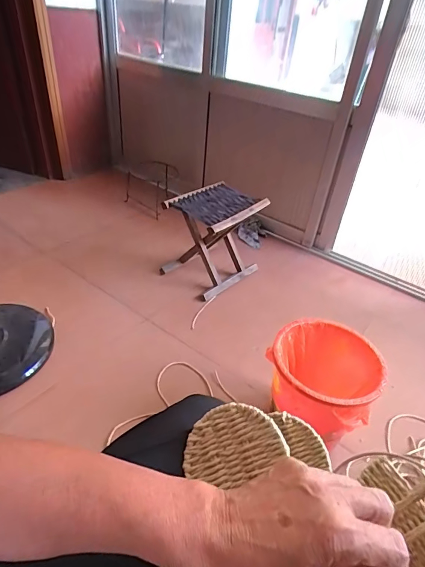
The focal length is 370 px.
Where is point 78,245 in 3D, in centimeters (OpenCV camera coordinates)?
(-61.6, -17.6, 170.9)

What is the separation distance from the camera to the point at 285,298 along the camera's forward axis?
1.50m

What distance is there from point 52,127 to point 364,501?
5.978ft

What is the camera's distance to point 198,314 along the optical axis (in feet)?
4.26

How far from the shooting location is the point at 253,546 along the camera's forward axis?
0.26 meters

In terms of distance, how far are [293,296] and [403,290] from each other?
0.46 meters

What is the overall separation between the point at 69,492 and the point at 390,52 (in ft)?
5.04

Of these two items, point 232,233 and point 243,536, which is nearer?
point 243,536

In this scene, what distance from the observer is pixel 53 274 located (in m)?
1.39

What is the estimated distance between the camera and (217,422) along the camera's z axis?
39.9 centimetres

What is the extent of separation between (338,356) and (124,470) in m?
0.71

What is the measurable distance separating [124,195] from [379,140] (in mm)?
1191

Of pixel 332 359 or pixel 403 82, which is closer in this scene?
pixel 332 359

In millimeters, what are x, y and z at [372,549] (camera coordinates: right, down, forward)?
(107, 177, 248)

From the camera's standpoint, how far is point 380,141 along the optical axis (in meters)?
1.49

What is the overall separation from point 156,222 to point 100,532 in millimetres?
1604

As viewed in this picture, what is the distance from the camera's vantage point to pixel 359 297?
151.0 cm

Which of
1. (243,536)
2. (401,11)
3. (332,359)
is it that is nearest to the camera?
(243,536)

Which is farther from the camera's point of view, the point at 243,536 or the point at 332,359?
the point at 332,359

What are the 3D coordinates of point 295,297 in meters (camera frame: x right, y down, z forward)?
(0.340, 0.058, 1.516)

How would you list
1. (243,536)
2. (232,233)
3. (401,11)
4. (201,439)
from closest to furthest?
(243,536), (201,439), (401,11), (232,233)

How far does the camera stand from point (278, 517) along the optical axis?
0.27 meters

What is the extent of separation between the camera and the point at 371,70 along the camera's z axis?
1.31 m
